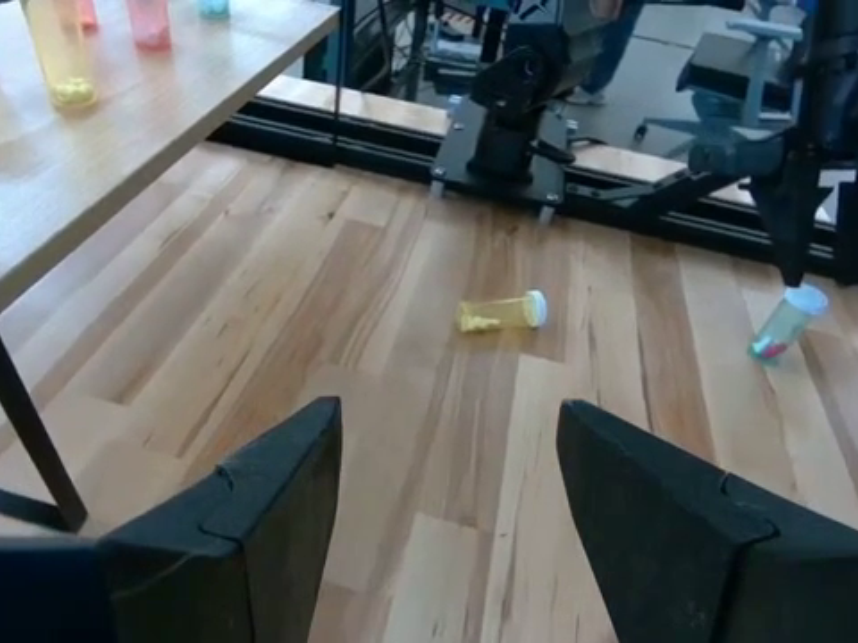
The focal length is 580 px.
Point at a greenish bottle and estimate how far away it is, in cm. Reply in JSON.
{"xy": [785, 329], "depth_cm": 40.8}
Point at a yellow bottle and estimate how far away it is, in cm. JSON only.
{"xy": [503, 313], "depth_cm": 42.1}
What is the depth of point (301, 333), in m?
0.392
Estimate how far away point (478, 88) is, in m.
0.505
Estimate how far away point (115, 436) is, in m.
0.317
